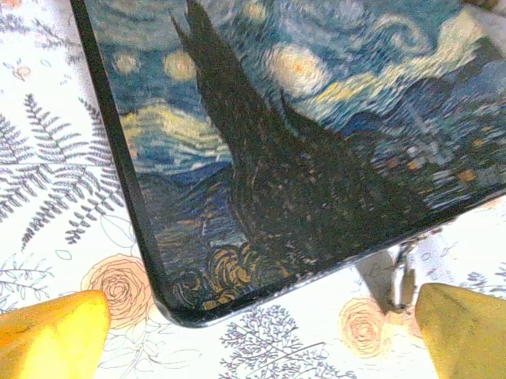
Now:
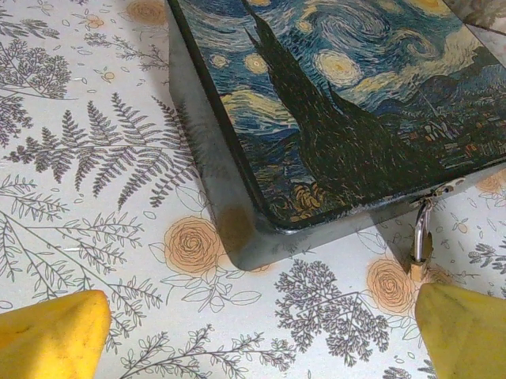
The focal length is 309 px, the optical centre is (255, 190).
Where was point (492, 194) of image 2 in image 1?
[489, 210]
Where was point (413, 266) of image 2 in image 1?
[390, 312]
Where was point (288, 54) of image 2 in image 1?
[229, 52]
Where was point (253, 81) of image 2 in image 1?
[172, 92]
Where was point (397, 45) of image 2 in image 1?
[378, 36]
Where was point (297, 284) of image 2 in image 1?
[249, 337]
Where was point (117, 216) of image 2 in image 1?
[19, 259]
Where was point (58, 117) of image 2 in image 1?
out of view
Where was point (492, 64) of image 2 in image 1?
[497, 60]
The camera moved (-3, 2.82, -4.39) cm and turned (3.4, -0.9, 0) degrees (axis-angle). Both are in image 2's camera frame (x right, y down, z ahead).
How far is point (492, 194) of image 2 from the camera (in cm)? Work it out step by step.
In image 1: (489, 210)
Lens distortion: small
With the camera's turn undone = (489, 210) rotated by (-3.4, 0.9, 0) degrees = (498, 229)
Disparity in y = 229 - 194 = 35 px
Pixels from centre = 229 - 190 = 39 px
Depth = (focal length * move down - pixels from centre * move ahead) / disparity = (309 * 2.82 - 39 * (-4.39)) / 35 = (871.38 - (-171.21)) / 35 = 1042.59 / 35 = 29.8 cm
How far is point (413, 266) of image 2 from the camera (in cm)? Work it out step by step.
In image 1: (390, 312)
Lens distortion: small
With the camera's turn undone = (390, 312) rotated by (-3.4, 0.9, 0) degrees = (399, 335)
Disparity in y = 335 - 266 = 69 px
Pixels from centre = 335 - 190 = 145 px
Depth = (focal length * move down - pixels from centre * move ahead) / disparity = (309 * 2.82 - 145 * (-4.39)) / 69 = (871.38 - (-636.55)) / 69 = 1507.93 / 69 = 21.9 cm
